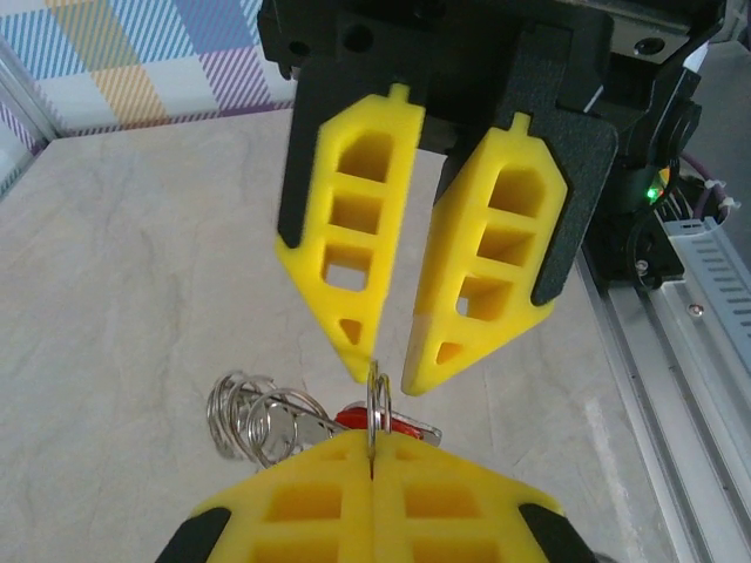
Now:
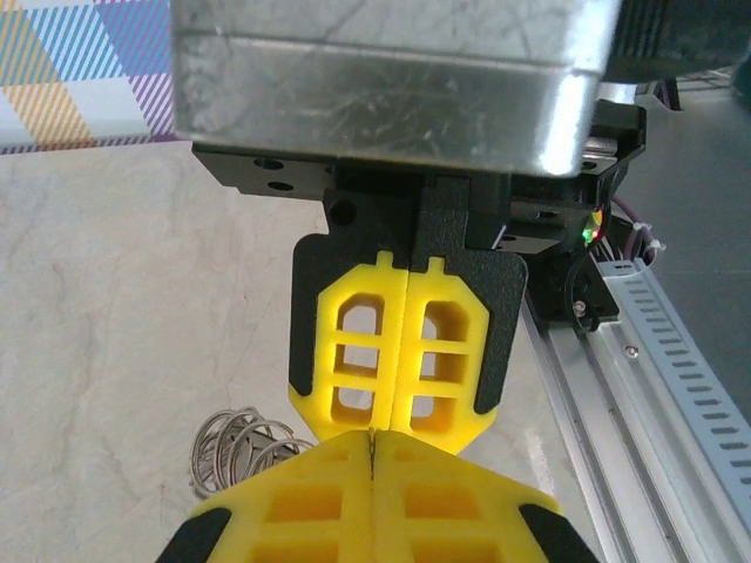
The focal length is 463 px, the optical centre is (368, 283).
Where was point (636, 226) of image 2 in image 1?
[708, 184]
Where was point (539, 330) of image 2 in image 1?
[598, 289]
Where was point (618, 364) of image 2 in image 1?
[681, 322]
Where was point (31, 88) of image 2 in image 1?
[114, 71]
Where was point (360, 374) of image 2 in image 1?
moved
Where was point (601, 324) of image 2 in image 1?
[664, 283]
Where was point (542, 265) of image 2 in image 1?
[603, 223]
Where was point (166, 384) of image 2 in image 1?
[244, 336]
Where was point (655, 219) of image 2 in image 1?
[730, 177]
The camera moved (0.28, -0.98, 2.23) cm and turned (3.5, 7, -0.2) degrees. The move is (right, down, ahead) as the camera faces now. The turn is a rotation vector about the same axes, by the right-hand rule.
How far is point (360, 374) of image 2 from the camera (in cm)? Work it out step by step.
Match in image 1: it moved, so can't triangulate
Depth by eye ≈ 11.0 cm
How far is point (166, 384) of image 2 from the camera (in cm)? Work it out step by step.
Match in image 1: (244, 336)
Lens distortion: small
Without the rotation = (244, 336) rotated by (-3.5, -7, 0.2) degrees = (179, 367)
Shift in y = 367 - 384 = -17 px
Pixels from centre = 367 - 283 = 84 px
Depth = (focal length * move down - pixels from centre * move ahead) / shift = (463 * (-0.98) - 84 * 2.23) / (-17) = (-453.74 - 187.32) / (-17) = -641.06 / (-17) = 37.7 cm
